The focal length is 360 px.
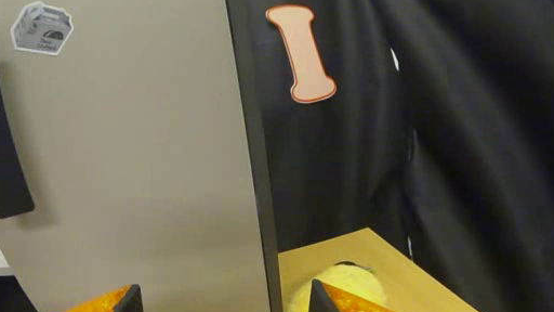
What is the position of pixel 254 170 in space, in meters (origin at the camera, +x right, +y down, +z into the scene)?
(-0.022, 0.017, 0.353)

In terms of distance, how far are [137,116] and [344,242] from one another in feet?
2.520

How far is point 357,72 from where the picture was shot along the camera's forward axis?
968mm

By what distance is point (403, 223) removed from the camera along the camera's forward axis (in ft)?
3.398

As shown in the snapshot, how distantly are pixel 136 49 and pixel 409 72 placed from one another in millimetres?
851

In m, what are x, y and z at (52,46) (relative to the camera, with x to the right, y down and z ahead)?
(-0.168, -0.095, 0.208)

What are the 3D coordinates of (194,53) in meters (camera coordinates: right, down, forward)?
(-0.071, -0.103, 0.285)

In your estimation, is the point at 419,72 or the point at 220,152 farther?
the point at 419,72

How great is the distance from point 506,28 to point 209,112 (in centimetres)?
74.6

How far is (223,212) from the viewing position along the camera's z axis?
0.340 meters

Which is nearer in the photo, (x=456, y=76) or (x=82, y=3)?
(x=82, y=3)

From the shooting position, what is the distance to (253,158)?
1.145 ft

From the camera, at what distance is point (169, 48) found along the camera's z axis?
27.0 centimetres

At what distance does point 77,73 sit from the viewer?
22.7 cm

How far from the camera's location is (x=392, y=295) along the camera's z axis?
0.651m

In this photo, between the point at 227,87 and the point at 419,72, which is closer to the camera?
the point at 227,87

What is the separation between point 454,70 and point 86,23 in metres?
0.849

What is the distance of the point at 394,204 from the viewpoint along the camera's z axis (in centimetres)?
103.3

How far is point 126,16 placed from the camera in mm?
240

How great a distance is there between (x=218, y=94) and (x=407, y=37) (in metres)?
0.785

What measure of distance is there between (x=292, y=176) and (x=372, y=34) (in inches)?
21.07

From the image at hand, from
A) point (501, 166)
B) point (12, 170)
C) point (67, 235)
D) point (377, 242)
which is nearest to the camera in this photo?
point (12, 170)

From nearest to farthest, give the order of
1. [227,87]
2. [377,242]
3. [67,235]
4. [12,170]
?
1. [12,170]
2. [67,235]
3. [227,87]
4. [377,242]
